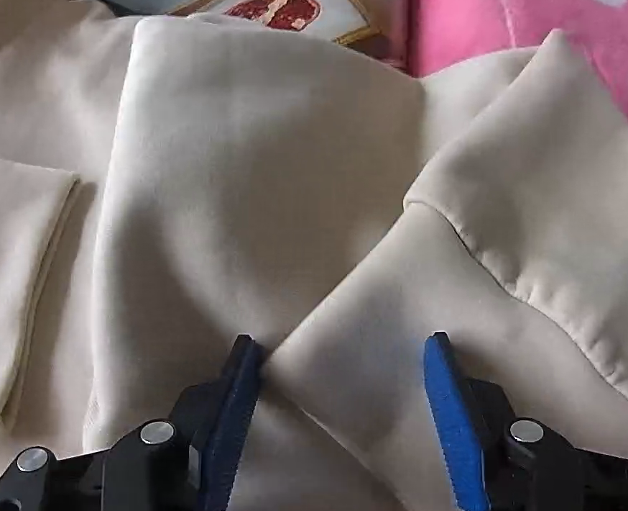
When the spot at <471, 232> and the spot at <90, 455> are compared by camera distance, the farther is the spot at <471, 232>.
Taking depth into account, the spot at <379, 234> and the spot at <192, 390> are 7.8 centimeters apart.
Comparing how far the spot at <47, 267> and the spot at <312, 371> are from the camera, the farther is the spot at <47, 267>.
The camera's distance to the spot at <192, 390> comes out to 8.8 centimeters.
